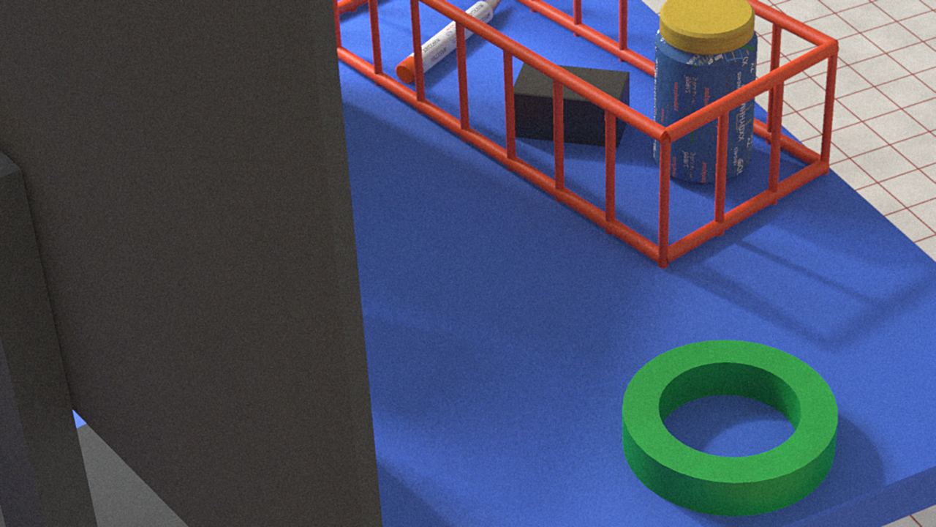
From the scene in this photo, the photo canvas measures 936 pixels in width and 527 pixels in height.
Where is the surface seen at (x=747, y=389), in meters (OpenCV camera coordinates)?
(0.155, 0.070, 1.126)

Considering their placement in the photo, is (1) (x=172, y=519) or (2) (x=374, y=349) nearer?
(1) (x=172, y=519)

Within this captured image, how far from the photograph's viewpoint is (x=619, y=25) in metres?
1.40

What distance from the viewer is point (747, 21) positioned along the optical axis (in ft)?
4.04

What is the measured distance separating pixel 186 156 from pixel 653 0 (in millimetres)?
2141

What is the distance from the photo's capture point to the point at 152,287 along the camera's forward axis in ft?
2.56

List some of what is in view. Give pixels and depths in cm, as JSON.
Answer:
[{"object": "marker", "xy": [444, 42], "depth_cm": 141.7}]

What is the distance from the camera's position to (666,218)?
1203mm

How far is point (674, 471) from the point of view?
105.2cm

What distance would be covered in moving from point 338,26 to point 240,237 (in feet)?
2.42

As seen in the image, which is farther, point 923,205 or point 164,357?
point 923,205

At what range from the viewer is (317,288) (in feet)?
2.17

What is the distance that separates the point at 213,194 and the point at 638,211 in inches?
23.97

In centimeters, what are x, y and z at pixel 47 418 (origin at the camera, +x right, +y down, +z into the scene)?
(-19.0, 7.0, 91.6)

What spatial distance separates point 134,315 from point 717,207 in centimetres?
51.5

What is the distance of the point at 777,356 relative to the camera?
1.12 m

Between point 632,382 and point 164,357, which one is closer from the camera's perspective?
point 164,357

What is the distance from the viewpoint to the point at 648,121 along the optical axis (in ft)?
3.86
